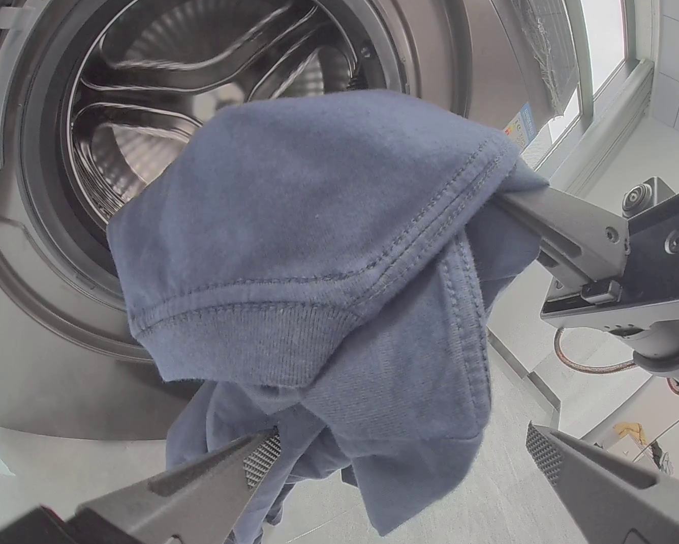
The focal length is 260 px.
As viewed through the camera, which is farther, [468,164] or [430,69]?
[430,69]

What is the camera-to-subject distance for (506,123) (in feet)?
0.820

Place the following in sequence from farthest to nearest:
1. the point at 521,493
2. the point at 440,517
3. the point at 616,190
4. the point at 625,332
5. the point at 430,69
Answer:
the point at 616,190, the point at 521,493, the point at 440,517, the point at 430,69, the point at 625,332

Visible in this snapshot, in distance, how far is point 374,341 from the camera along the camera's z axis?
69 millimetres

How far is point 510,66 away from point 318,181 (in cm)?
29.1

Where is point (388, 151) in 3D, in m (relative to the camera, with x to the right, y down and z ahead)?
(0.012, -0.034, 0.070)

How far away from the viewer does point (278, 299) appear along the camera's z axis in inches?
2.71

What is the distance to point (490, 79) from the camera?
206mm

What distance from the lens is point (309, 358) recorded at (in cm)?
7.0

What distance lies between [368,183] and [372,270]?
0.080 ft

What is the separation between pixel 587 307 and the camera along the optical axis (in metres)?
0.090

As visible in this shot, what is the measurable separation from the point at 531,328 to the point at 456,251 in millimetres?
2438

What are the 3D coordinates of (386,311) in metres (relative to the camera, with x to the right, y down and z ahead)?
(0.013, 0.011, 0.072)

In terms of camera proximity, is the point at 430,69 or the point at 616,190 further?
the point at 616,190

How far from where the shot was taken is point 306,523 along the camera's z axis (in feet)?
1.171

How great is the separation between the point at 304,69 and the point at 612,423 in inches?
81.29

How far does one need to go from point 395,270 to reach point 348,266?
0.039 ft

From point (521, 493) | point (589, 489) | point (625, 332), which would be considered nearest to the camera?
point (589, 489)

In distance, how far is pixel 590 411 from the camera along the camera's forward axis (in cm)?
96.8

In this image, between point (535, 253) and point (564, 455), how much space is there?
77 millimetres

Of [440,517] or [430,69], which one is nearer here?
[430,69]

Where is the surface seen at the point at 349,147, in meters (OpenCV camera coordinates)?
(0.002, -0.035, 0.072)

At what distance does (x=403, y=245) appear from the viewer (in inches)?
2.65
